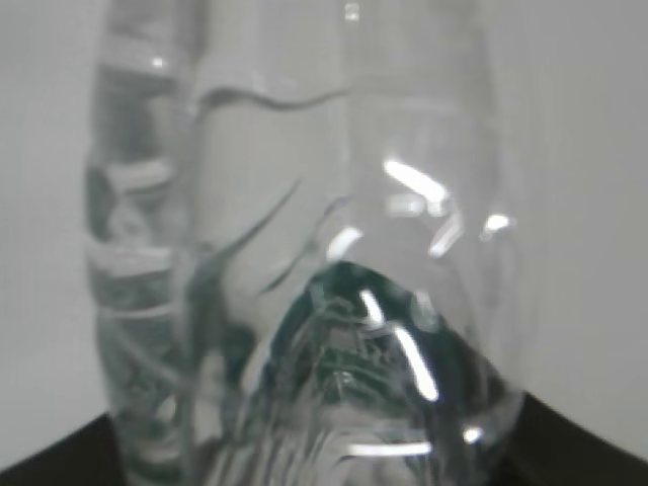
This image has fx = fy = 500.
[request] Which would the camera see as farther away: the spot at pixel (512, 34) or the spot at pixel (3, 61)?
a: the spot at pixel (3, 61) b: the spot at pixel (512, 34)
[reply] b
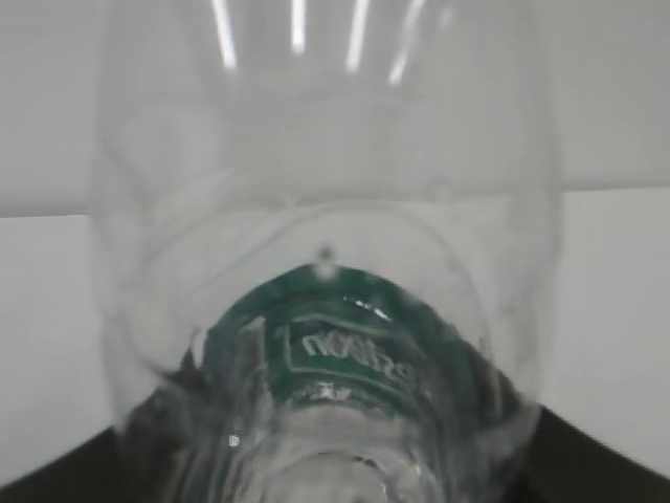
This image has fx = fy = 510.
[request] Which would the camera see as farther away: the spot at pixel (607, 187) or the spot at pixel (565, 263)?
a: the spot at pixel (607, 187) b: the spot at pixel (565, 263)
[reply] a
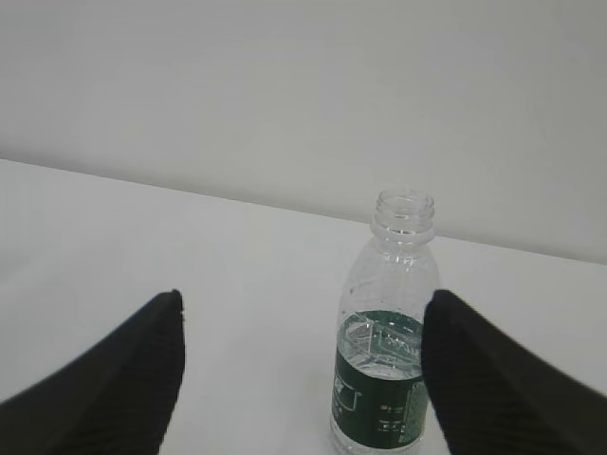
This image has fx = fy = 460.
[request] Which would the camera see as farther away: the spot at pixel (431, 359) or the bottle at pixel (384, 364)?
a: the bottle at pixel (384, 364) b: the spot at pixel (431, 359)
[reply] a
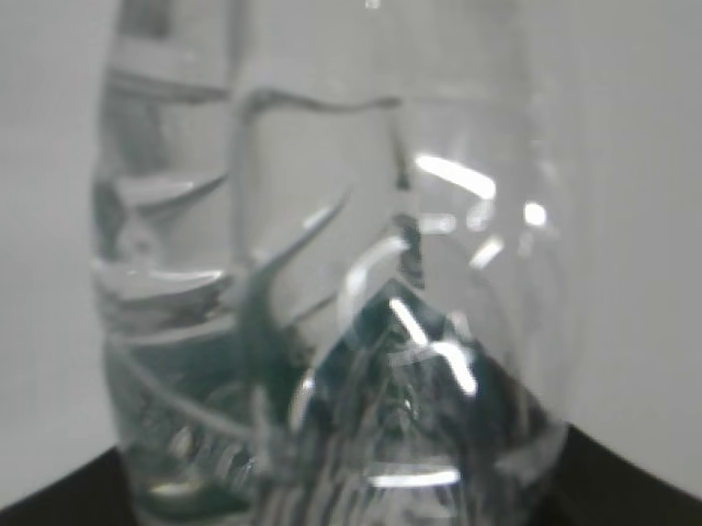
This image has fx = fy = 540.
[request] Which would the camera see as farther away: the spot at pixel (45, 163) or the spot at pixel (678, 270)?
a: the spot at pixel (678, 270) b: the spot at pixel (45, 163)
[reply] a
